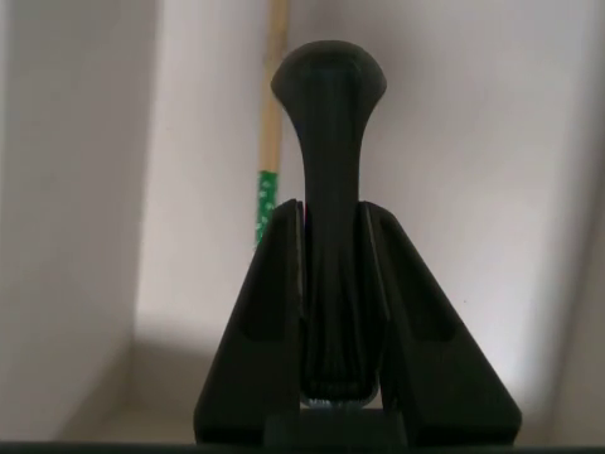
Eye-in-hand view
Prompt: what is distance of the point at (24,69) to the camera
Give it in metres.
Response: Looks like 0.201 metres.

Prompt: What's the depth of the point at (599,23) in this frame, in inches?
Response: Its depth is about 10.9 inches.

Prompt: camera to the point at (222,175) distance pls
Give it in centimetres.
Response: The camera is 31.0 centimetres from the point at (222,175).

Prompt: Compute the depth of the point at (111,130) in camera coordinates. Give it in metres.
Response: That's 0.273 metres.

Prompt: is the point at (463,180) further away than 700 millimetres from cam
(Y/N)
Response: N

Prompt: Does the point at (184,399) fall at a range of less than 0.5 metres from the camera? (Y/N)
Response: Y

